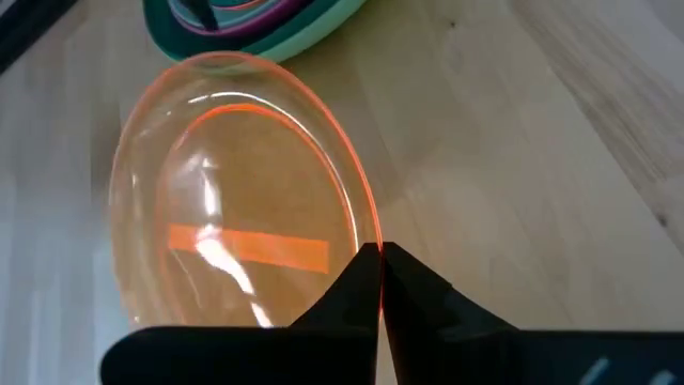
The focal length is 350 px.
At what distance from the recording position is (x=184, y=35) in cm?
25.7

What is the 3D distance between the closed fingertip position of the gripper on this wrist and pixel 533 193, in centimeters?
10.2

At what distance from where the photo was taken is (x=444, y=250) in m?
0.179

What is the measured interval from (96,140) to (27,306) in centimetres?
17.5

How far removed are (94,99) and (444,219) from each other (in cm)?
39.6

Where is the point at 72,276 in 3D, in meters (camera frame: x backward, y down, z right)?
(-0.316, 0.074, -0.252)

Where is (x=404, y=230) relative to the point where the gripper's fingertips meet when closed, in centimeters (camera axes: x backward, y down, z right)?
(-8.1, 0.0, 2.3)

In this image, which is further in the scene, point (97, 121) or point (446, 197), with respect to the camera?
point (97, 121)

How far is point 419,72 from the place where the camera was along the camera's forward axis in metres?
0.209

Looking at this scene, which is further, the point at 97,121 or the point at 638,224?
the point at 97,121

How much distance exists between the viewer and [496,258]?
168 millimetres

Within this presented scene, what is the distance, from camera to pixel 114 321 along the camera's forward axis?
276 mm

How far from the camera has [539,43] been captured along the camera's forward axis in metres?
0.182

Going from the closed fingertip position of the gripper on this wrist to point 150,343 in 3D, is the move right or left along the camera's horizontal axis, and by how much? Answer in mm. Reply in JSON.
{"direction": "left", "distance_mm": 30}

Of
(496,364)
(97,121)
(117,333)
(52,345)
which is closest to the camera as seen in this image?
(496,364)

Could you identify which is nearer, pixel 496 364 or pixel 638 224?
pixel 496 364

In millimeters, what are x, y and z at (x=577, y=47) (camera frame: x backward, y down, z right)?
(-173, -75, 118)

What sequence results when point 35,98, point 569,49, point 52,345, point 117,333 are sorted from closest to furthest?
point 569,49 → point 117,333 → point 52,345 → point 35,98

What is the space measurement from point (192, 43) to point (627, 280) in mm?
292

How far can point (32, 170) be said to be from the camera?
39.7cm

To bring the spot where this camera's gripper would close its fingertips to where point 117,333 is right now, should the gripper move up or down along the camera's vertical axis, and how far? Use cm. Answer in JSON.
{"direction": "down", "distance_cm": 9.0}

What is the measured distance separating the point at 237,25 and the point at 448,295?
22.5 centimetres

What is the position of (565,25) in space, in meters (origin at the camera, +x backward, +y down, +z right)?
(-0.179, -0.089, 0.115)

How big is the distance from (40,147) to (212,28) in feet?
1.045

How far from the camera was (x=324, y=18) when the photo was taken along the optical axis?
0.199 meters

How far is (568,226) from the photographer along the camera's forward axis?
0.158 m

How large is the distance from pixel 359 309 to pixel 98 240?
1.103 feet
